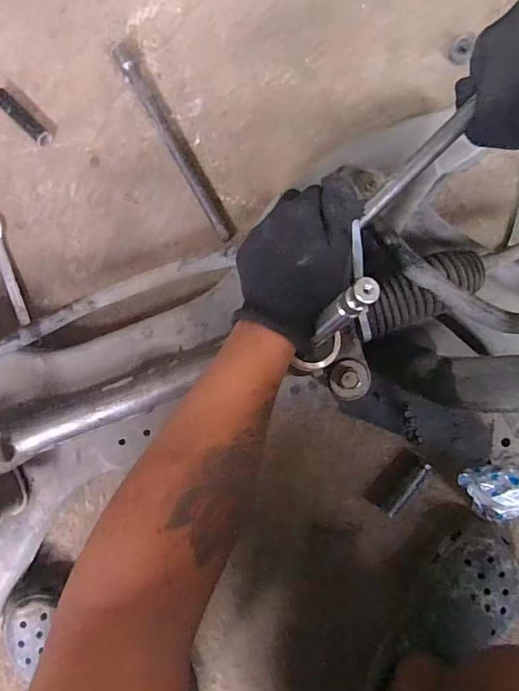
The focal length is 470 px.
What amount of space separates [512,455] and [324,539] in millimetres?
237

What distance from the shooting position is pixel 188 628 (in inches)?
9.71

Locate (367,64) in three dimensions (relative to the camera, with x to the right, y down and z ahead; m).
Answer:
(0.124, -0.319, 0.549)

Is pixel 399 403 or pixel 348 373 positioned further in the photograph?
pixel 399 403

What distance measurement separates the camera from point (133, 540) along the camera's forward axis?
0.827 ft

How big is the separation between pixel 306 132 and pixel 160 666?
533 millimetres

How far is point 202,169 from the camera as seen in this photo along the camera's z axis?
1.854ft

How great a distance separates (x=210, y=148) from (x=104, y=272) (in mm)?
194

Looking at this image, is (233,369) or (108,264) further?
(108,264)

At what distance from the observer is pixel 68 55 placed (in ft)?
1.903

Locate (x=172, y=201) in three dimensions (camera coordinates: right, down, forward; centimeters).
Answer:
(-10.3, -17.0, 57.3)

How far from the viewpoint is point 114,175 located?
1.900ft

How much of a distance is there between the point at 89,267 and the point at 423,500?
495 mm

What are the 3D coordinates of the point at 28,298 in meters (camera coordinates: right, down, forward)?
(-0.281, -0.056, 0.588)

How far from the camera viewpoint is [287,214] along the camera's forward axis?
1.214ft

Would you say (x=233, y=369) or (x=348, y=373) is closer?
(x=233, y=369)

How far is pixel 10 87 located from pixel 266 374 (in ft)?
1.665

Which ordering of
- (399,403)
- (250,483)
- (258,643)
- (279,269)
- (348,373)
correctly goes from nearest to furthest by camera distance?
(250,483)
(279,269)
(348,373)
(399,403)
(258,643)

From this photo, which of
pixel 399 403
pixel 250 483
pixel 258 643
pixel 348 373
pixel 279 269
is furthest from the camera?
pixel 258 643

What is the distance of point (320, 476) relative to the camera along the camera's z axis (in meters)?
0.555

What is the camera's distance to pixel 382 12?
546 mm

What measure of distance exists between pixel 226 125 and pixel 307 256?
0.972 feet

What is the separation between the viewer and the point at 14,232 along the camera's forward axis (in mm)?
592
